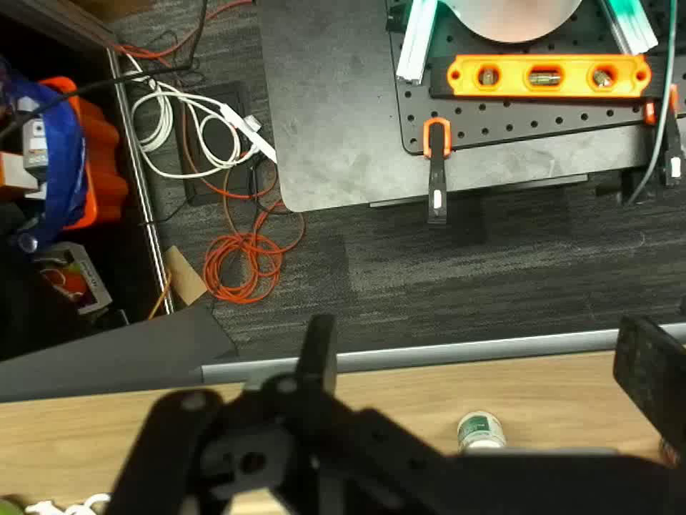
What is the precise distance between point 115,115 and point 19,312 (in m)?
0.761

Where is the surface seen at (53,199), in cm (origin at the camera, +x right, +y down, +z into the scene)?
(-69.3, -13.9, 131.7)

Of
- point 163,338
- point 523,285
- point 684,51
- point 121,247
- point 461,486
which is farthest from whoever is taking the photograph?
point 121,247

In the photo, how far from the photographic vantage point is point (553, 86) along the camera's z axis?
53.4 centimetres

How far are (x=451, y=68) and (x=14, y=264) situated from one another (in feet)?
3.227

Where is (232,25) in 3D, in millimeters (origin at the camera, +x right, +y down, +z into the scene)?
(-338, -717, 1653)

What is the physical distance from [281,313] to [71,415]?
3.628 ft

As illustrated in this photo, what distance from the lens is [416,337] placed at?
5.205ft

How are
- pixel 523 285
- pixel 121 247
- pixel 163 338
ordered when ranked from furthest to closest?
pixel 121 247
pixel 523 285
pixel 163 338

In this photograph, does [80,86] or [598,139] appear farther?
[80,86]

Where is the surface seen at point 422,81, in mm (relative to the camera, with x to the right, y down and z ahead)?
(87, -190, 564)

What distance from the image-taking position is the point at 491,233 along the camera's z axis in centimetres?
152.6

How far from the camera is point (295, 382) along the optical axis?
116mm

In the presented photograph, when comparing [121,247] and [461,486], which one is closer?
[461,486]

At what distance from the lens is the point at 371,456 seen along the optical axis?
8.6cm

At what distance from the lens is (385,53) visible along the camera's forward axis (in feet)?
1.906

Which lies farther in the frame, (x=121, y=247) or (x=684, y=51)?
(x=121, y=247)

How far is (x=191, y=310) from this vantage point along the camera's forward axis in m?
1.596

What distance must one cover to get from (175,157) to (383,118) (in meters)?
1.262

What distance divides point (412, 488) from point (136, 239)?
1.664m

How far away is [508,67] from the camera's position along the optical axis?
0.533 metres

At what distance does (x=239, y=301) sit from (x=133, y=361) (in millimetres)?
607

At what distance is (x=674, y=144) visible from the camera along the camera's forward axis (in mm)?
507
